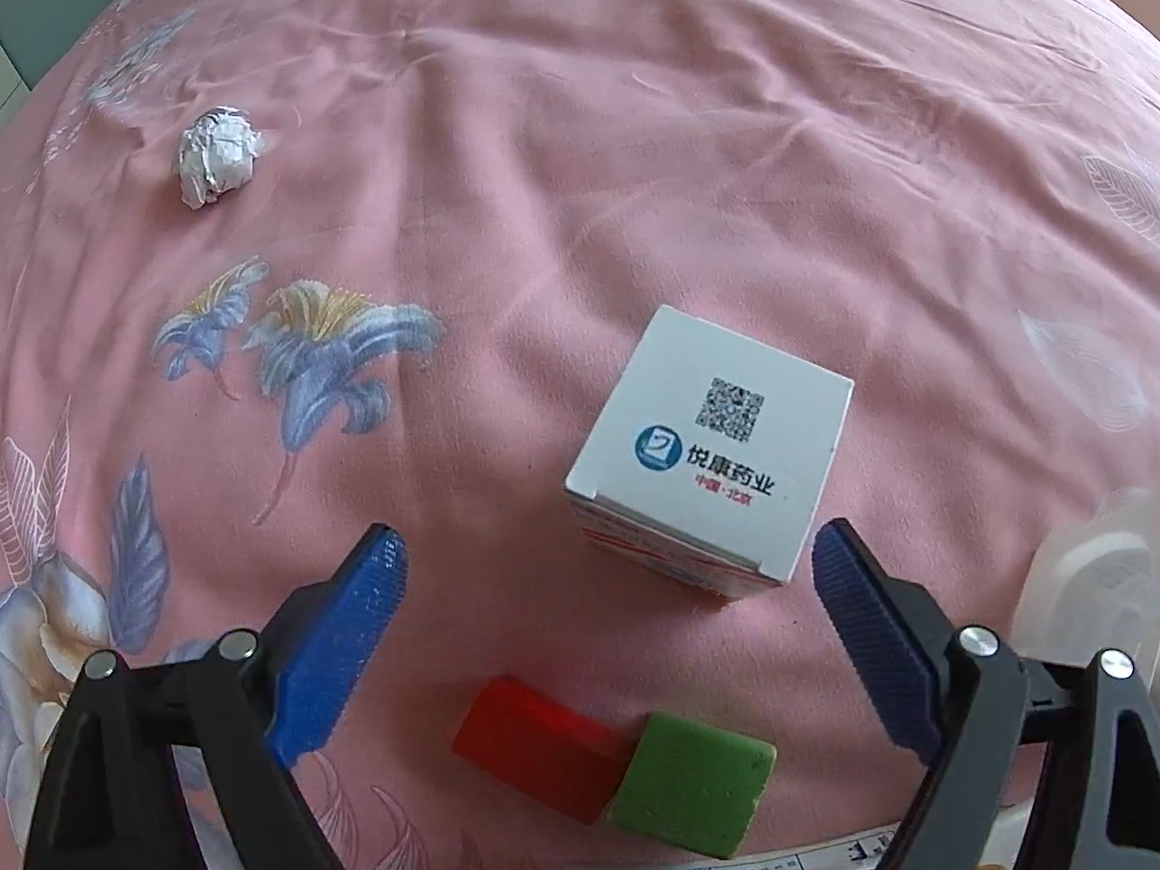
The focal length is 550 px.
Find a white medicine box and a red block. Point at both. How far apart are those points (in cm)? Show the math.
White medicine box: at (710, 450), depth ≈ 9.6 cm
Red block: at (534, 746), depth ≈ 10.6 cm
Difference in the image plane ≈ 8.0 cm
Depth difference = 10.6 − 9.6 = 1.0 cm
Total distance = √(difference in the image plane² + depth difference²) = √(8.0² + 1.0²) = 8.1 cm
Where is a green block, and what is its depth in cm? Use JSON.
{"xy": [692, 783], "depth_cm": 9.3}
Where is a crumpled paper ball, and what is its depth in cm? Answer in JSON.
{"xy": [215, 153], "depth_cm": 19.7}
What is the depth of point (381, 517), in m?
0.144
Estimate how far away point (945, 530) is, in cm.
13.6
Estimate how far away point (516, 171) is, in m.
0.201
